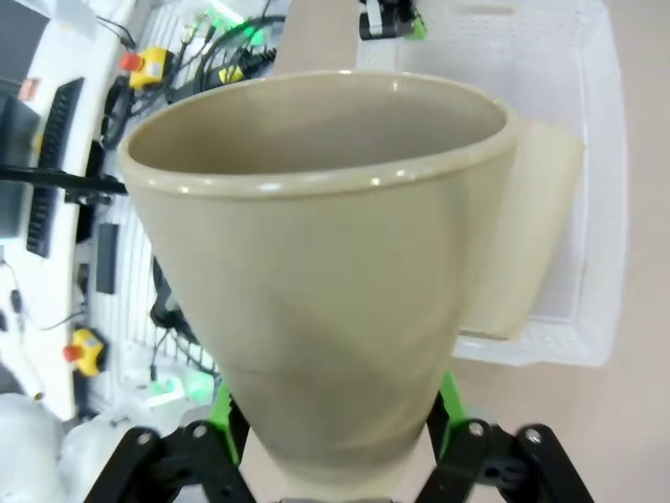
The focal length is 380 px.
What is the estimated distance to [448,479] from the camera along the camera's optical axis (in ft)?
0.250

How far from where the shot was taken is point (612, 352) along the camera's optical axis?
0.923 feet

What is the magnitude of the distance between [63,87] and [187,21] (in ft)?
1.447

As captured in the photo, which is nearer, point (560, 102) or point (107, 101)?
point (560, 102)

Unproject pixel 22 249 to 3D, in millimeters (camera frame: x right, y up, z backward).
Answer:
(-851, 42, -778)

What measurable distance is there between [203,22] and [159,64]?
12.8 cm

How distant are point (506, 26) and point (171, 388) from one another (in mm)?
721

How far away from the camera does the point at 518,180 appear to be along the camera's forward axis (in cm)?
23.1

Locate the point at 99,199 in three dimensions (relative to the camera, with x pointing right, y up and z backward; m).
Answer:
(-0.505, 0.140, -0.695)

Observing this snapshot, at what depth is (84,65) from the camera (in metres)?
0.696

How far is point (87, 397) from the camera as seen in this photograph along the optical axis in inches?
30.44

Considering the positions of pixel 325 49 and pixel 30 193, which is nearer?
pixel 325 49

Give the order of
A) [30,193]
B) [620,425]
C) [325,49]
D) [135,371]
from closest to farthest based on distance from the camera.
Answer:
[620,425] < [325,49] < [135,371] < [30,193]

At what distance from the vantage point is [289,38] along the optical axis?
0.402 m

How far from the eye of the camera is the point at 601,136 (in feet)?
0.933

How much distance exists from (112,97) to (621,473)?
1062 mm

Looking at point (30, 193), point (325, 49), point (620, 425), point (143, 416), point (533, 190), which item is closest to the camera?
point (533, 190)

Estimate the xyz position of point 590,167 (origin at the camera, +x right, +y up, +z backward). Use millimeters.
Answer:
(235, 91, -289)

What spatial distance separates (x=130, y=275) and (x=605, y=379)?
78.8 cm

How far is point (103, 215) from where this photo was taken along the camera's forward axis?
28.48 inches

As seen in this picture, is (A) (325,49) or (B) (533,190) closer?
(B) (533,190)

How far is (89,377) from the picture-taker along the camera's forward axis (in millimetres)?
762

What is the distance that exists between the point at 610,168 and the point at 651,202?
0.176 feet
